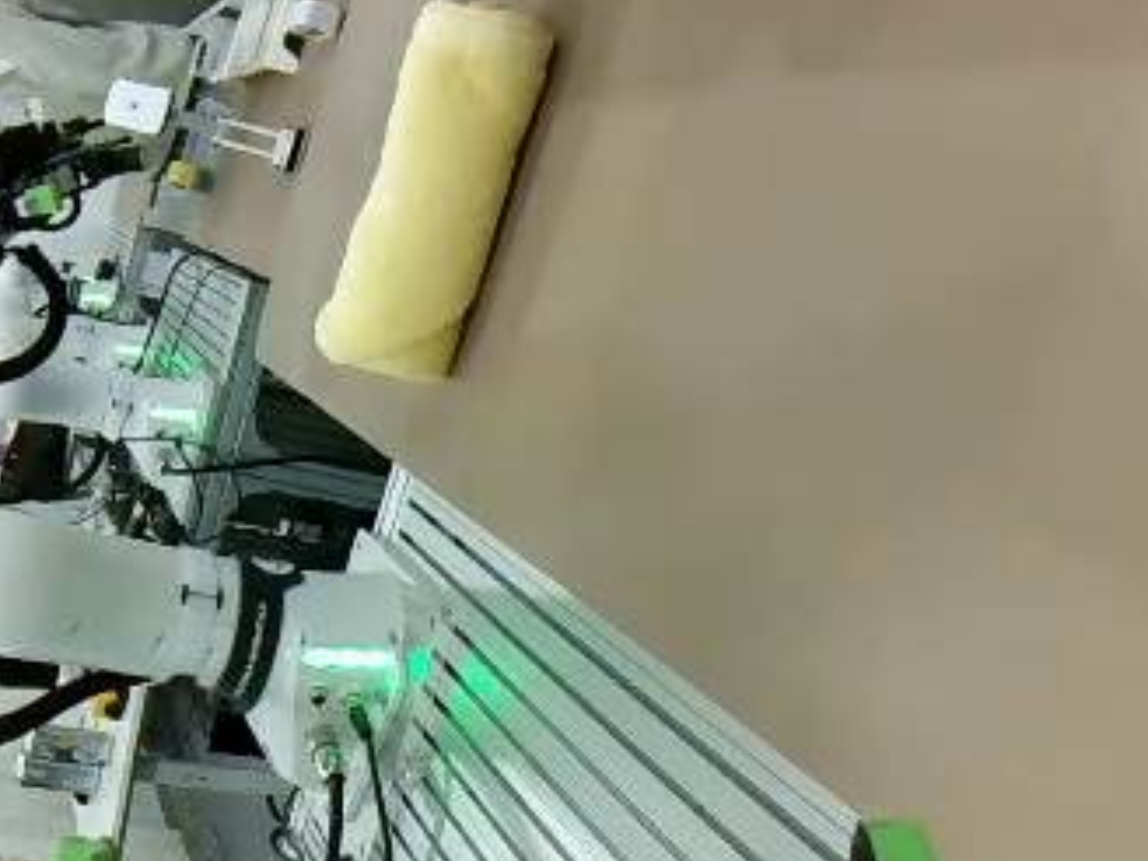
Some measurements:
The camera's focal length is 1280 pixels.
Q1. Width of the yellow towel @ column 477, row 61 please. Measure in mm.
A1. Approximately 68 mm.

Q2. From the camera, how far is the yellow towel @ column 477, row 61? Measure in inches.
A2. Approximately 25.3 in.

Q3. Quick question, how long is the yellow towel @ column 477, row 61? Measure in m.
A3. Approximately 0.206 m.

